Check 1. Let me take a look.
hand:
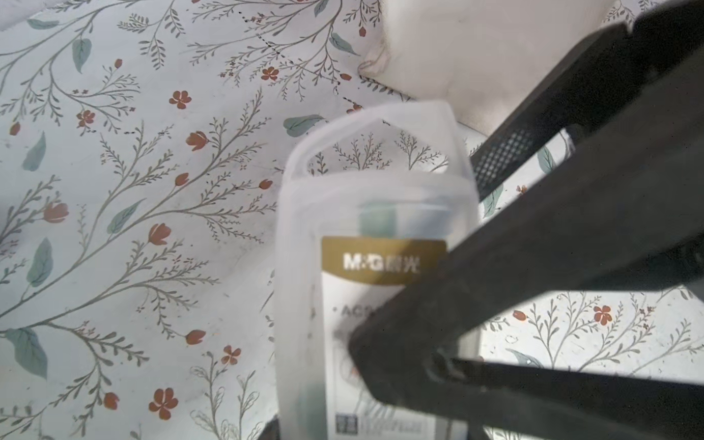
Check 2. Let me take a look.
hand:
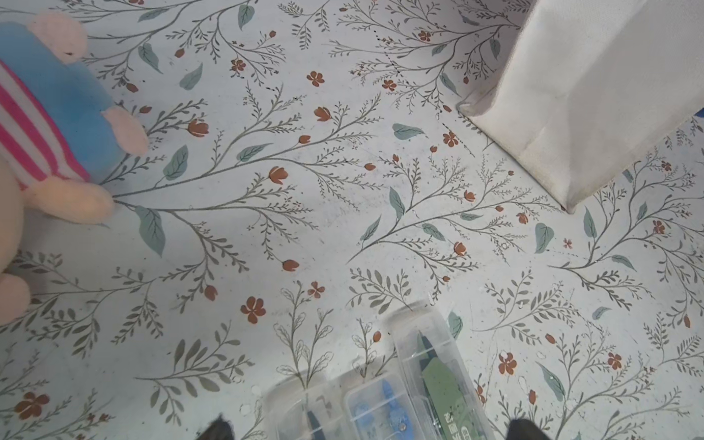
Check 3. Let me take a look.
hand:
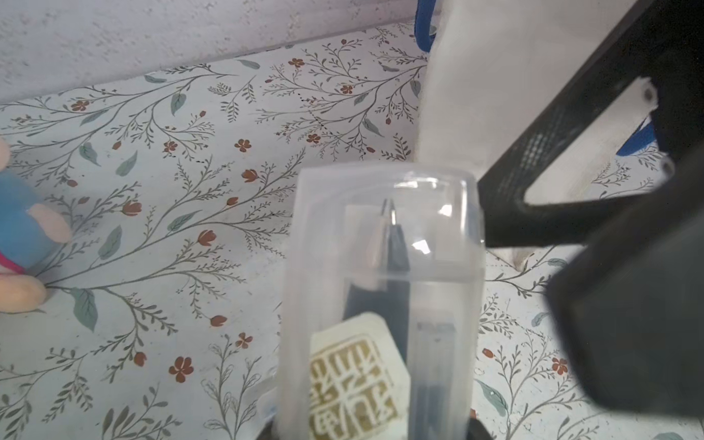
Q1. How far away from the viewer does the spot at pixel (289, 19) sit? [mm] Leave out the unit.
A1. 483

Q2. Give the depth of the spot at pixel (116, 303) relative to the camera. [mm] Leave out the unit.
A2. 274

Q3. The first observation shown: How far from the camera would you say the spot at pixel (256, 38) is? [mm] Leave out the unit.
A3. 312

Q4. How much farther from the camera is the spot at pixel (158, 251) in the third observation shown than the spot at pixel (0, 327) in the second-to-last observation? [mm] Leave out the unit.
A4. 79

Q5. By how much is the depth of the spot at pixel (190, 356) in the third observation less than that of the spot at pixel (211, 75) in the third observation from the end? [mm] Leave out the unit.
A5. 44

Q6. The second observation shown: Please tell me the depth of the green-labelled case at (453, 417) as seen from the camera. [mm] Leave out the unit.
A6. 214

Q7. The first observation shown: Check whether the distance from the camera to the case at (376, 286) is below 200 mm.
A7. Yes

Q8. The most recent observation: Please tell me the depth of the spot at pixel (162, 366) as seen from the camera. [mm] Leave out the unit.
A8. 250

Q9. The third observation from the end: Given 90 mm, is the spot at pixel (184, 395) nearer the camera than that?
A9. No

